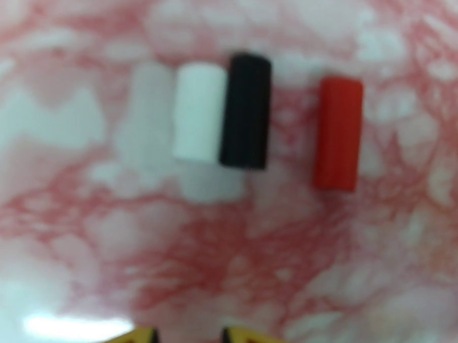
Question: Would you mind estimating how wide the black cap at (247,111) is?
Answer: 1.5 cm

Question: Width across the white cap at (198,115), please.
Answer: 1.6 cm

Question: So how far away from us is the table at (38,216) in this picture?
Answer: 12.1 cm

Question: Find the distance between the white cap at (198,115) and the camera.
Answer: 10.6 cm

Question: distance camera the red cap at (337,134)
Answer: 10.3 cm

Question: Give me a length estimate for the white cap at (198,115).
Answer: 3.2 cm

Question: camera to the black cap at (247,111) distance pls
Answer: 10.4 cm

